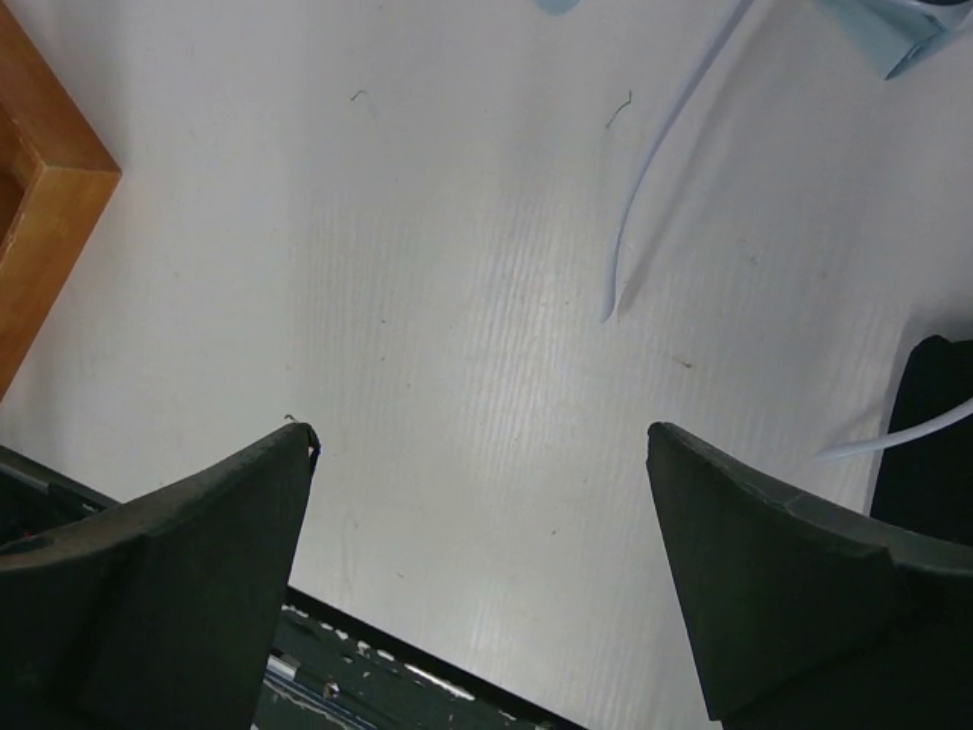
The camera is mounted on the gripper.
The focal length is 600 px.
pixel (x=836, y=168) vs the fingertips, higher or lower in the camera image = higher
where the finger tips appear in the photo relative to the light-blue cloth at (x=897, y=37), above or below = below
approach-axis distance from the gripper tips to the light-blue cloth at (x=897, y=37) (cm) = 13.0
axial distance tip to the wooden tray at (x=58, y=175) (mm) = 234
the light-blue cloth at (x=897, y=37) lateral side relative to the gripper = right
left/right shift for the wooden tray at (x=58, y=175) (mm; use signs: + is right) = -257
